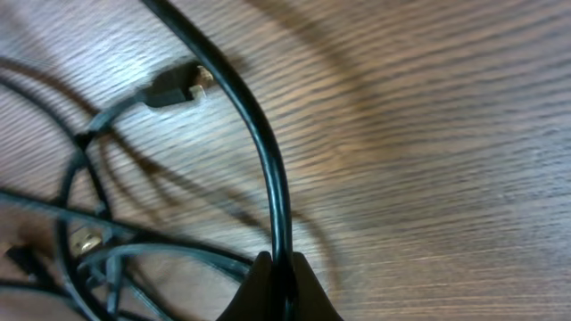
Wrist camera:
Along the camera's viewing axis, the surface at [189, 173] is 0.125 m out.
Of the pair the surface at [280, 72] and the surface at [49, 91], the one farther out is the surface at [49, 91].
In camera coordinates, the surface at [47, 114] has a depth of 0.129 m.
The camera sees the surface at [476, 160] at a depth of 0.094 m.
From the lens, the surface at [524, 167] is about 0.091 m away.
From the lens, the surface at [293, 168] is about 0.111 m away.
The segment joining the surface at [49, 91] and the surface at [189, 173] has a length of 0.071 m.
